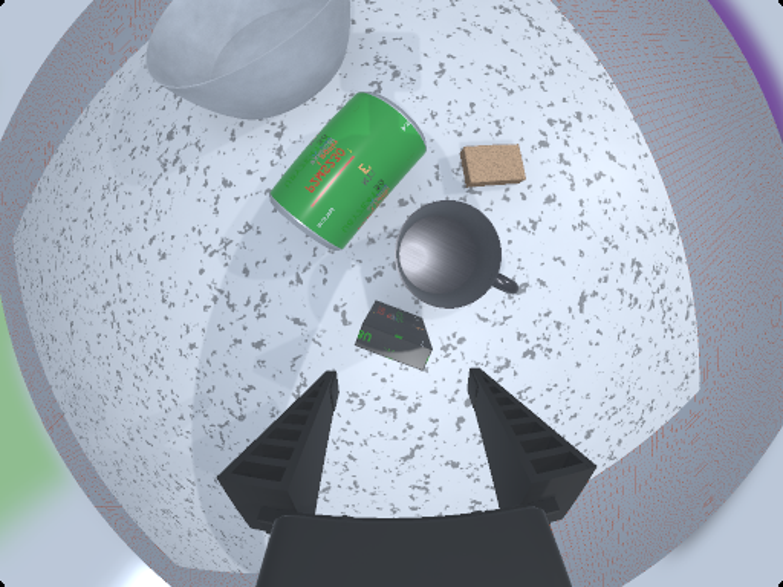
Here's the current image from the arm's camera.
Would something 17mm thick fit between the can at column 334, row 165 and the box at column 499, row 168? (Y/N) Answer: Y
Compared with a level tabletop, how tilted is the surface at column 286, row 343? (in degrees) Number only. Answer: 0
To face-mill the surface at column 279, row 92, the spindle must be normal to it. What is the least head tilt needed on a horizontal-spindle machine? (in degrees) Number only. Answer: 8
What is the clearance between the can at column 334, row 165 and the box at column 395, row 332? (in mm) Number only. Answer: 49
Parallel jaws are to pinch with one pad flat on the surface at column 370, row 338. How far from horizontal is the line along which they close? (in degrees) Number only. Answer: 90
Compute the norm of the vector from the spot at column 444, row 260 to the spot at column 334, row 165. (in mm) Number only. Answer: 124
